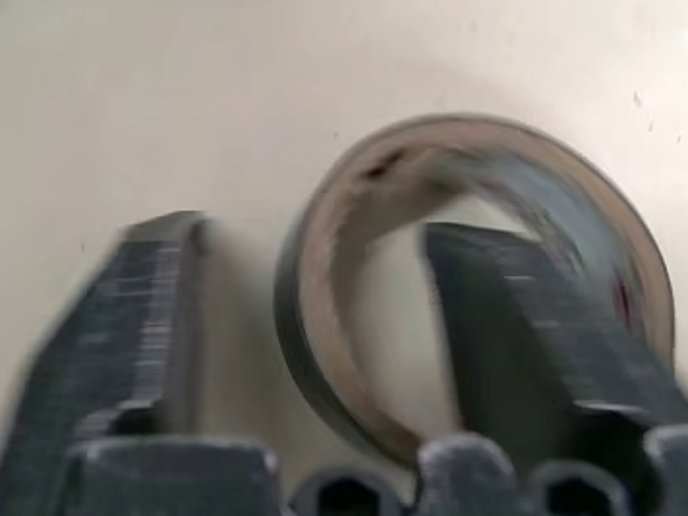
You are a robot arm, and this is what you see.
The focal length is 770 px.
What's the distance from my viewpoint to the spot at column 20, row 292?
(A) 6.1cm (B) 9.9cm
(B) 9.9cm
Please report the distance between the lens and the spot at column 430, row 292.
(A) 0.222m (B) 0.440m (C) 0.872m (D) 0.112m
(D) 0.112m
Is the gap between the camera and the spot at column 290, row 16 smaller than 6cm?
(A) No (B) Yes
(A) No
